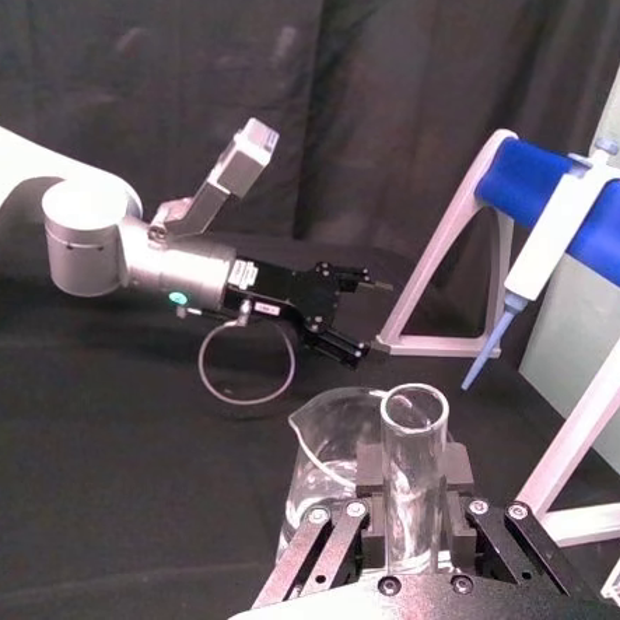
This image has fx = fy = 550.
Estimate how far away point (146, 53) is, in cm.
75.9
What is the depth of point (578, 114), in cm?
89.6
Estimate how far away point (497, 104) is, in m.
0.925
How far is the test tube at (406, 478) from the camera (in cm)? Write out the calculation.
Real size ≈ 1.5 cm
Edges: (384, 478), (444, 478)
Size in pixels = 444 - 384 = 60 px
Depth = focal length · real size / size in pixels = 550 · 1.5 / 60 = 13.8 cm
